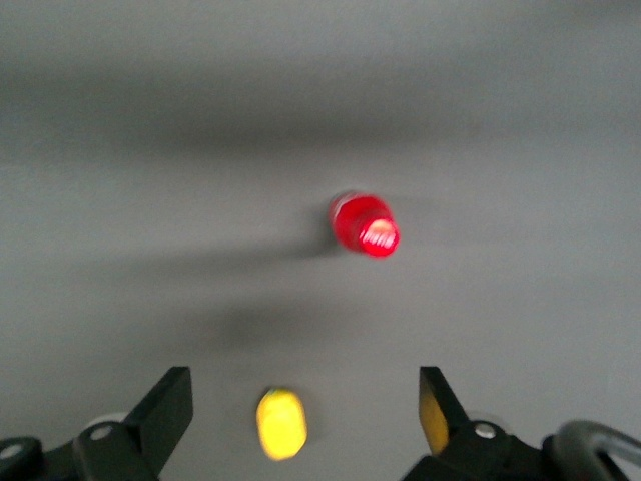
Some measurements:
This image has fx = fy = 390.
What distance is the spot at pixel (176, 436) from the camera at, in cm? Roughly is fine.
13 cm

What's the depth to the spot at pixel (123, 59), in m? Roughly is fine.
0.40 m

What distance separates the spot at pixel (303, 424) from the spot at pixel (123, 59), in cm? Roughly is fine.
45 cm

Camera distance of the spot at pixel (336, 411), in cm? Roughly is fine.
47 cm

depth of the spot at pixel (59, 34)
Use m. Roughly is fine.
0.39 m

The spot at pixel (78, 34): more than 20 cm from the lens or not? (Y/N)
Y

